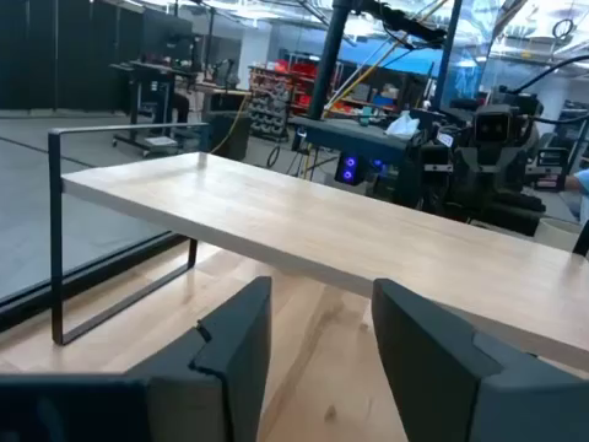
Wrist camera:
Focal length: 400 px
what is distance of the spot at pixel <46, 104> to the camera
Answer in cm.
About 368.4 cm from the camera.
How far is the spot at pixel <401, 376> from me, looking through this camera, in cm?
Around 8.6 cm.
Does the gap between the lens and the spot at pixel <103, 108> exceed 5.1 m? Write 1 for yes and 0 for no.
0
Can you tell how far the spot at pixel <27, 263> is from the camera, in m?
About 1.720 m.
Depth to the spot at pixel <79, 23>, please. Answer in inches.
Maybe 140.8 in.
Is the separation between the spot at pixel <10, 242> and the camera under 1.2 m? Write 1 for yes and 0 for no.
0
